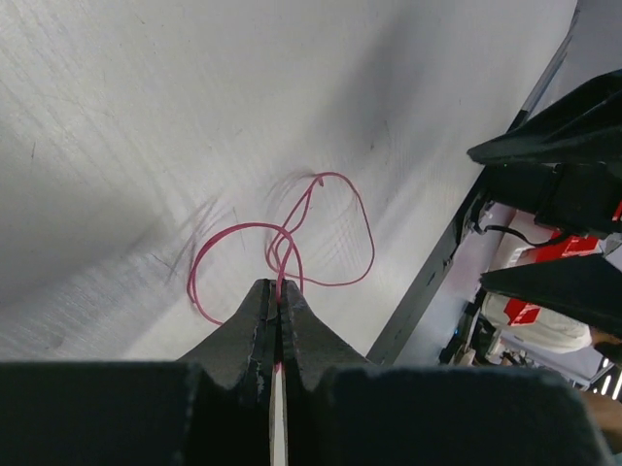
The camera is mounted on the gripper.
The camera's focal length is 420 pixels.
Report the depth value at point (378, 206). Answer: 11 inches
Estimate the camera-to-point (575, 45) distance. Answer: 28 inches
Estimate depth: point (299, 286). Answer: 9 inches
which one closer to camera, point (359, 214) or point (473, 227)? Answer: point (359, 214)
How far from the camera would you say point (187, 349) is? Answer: 7 inches
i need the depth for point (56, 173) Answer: 4 inches
